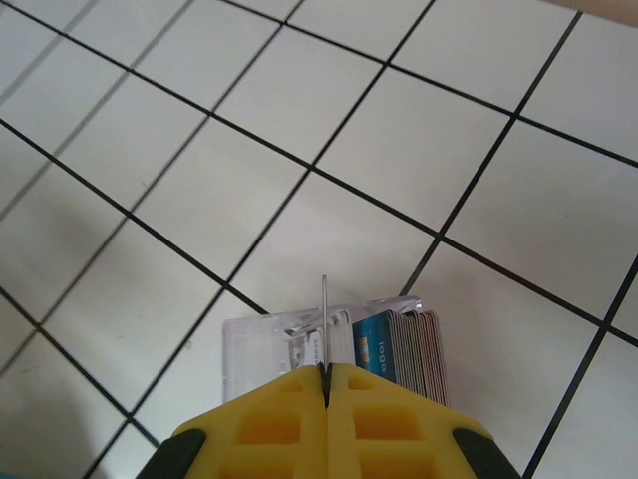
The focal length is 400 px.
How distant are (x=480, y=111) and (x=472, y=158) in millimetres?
37

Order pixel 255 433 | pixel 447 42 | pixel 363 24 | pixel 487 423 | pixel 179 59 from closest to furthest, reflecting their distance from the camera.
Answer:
pixel 255 433, pixel 487 423, pixel 447 42, pixel 363 24, pixel 179 59

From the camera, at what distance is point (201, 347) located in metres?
0.249

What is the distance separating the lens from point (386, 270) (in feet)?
0.799

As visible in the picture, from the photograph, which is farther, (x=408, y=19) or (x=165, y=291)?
(x=408, y=19)

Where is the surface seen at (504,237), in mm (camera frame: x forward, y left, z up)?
(237, -112, 4)

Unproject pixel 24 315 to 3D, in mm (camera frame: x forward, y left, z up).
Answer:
(281, 212, -52)

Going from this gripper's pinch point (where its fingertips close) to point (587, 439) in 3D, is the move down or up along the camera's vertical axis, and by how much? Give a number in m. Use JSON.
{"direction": "down", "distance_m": 0.064}

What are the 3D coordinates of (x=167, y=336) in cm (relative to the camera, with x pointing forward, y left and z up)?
(25.6, 9.8, -6.1)

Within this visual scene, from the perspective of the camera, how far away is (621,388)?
0.660 ft

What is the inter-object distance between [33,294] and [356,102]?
27.5cm

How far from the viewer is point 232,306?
0.254 m

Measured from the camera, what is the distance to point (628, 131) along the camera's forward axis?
243 millimetres

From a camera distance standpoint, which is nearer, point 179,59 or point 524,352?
point 524,352

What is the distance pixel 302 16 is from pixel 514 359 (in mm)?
301

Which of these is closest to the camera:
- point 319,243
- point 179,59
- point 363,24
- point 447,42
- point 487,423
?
point 487,423

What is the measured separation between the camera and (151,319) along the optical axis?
262 mm

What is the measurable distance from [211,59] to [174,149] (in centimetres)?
8.7

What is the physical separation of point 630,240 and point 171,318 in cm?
28.2

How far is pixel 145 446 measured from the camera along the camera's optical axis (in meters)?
0.236

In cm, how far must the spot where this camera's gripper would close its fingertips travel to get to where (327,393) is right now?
1.9

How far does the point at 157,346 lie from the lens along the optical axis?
0.255 metres

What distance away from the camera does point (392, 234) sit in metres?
0.251

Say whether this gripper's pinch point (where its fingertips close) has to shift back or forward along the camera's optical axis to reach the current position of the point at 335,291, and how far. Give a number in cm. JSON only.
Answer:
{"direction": "forward", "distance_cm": 15.2}

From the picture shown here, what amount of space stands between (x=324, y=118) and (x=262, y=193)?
0.072 metres

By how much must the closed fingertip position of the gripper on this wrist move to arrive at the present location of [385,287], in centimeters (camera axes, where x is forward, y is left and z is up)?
(14.7, -3.9, 0.7)

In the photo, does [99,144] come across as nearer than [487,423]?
No
